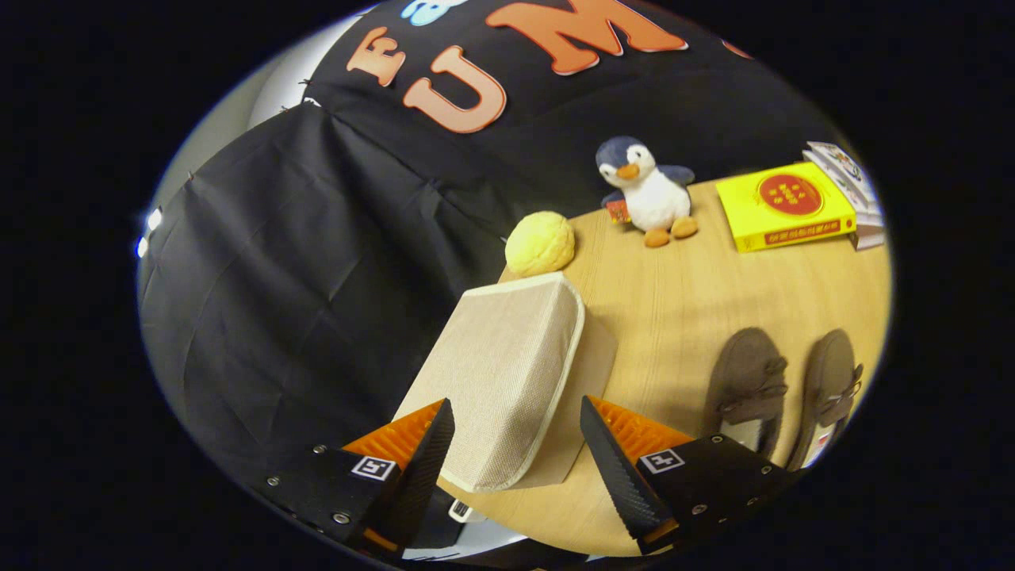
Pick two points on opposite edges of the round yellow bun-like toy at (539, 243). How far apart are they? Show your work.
Actual span ≈ 14.4 cm
Opposite edges: (505, 247), (575, 240)
Apparent span = √((575 - 505)² + (247 - 240)²) = 70 px
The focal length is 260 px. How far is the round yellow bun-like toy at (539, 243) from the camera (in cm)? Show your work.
Depth = focal length · actual span / apparent span = 260 · 14.4 / 70 = 53.5 cm
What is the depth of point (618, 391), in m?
0.306
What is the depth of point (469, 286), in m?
1.029
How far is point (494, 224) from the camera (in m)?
0.989
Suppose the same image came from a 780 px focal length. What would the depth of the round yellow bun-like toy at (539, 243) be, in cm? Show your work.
Depth = focal length · actual span / apparent span = 780 · 14.4 / 70 = 160.5 cm
